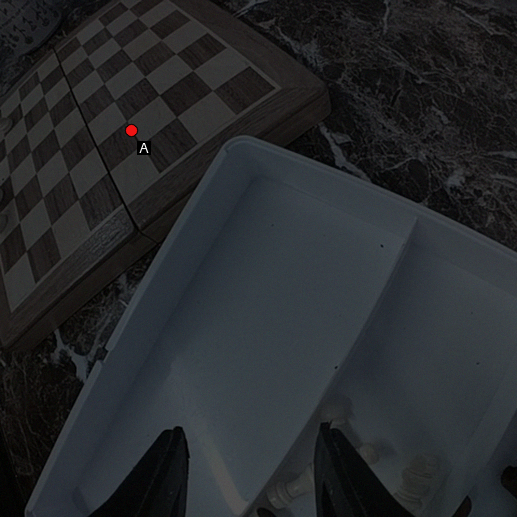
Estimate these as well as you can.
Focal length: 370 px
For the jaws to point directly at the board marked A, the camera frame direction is up.
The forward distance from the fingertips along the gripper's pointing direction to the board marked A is 19.0 centimetres.
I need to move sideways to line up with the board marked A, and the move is 8.3 centimetres left.
